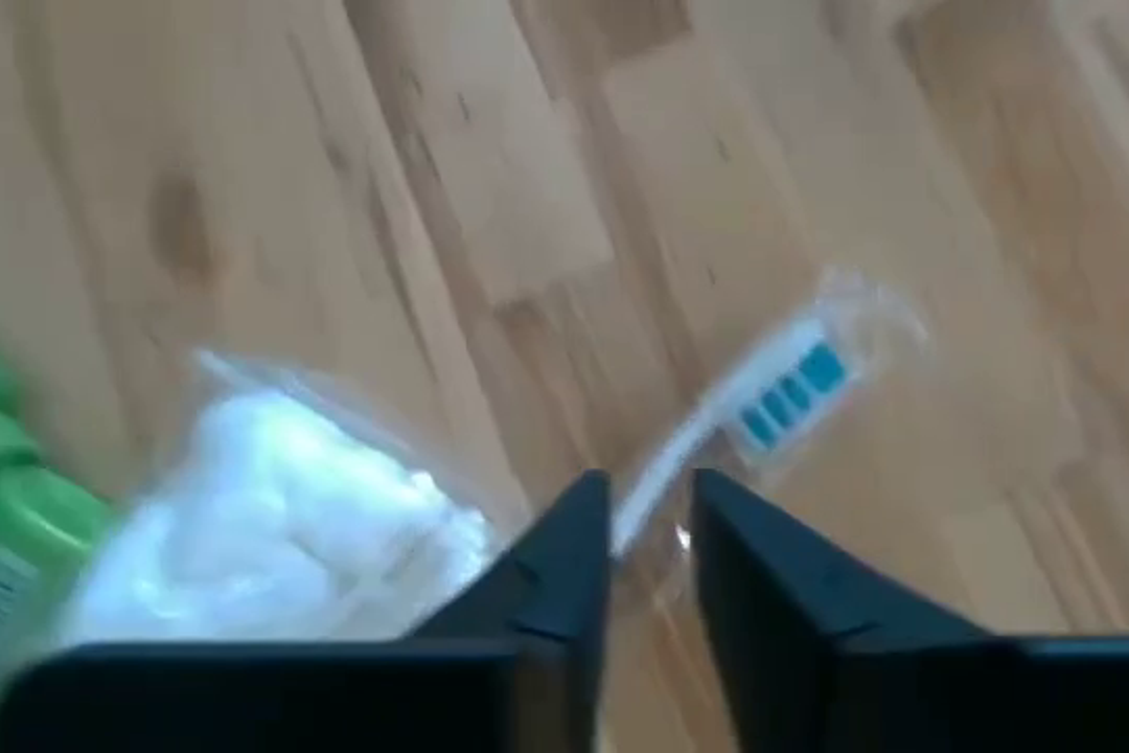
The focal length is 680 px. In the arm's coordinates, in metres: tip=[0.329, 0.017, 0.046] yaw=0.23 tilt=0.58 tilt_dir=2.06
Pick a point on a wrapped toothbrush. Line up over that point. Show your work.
Wrapped toothbrush: pixel (780, 398)
Where the gripper would land: (674, 498)
Error right in the image ≈ 0.025 m
Error up in the image ≈ 0.023 m
Image right, in the arm's axes = (cos(yaw), sin(yaw)) = (cos(0.23), sin(0.23)) = (0.974, 0.228)
Image up, in the arm's axes = (-sin(yaw), cos(yaw)) = (-0.228, 0.974)
Move = error right × image right + error up × image up = 0.025 × (0.974, 0.228) + 0.023 × (-0.228, 0.974) = (0.019, 0.028) m
Goal = tip + move = (0.329, 0.017) + (0.019, 0.028) = (0.348, 0.045) m
Length of the move = √(0.019² + 0.028²) = 0.034 m
Already lined up (within 0.02 m)? 0.034 ≥ 0.02, so no
